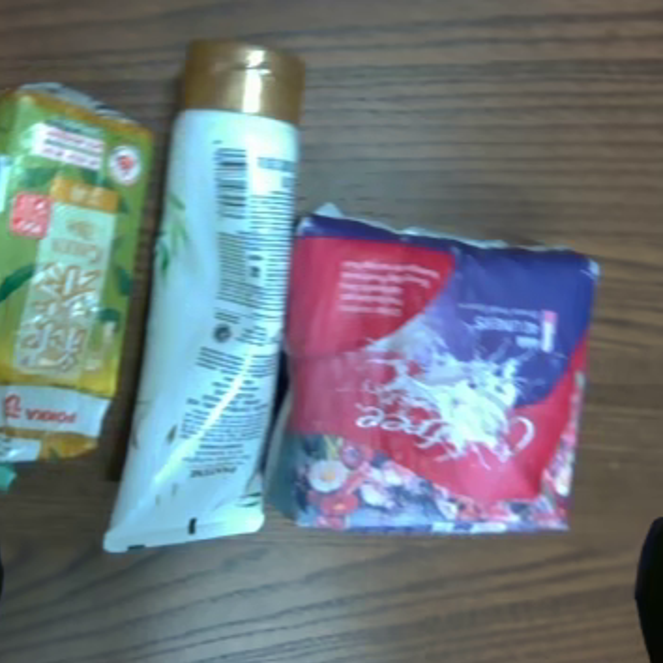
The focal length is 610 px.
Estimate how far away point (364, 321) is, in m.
0.230
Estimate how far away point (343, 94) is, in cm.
27.9
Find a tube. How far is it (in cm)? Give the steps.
Position in the image: (190, 495)
Edges: (182, 542), (264, 47)
Size in the image = √((264 - 182)² + (542 - 47)²) = 502 px
True size ≈ 20.8 cm
Depth = focal length × true size / size in the image = 610 × 20.8 / 502 = 25.3 cm
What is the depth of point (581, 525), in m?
0.325
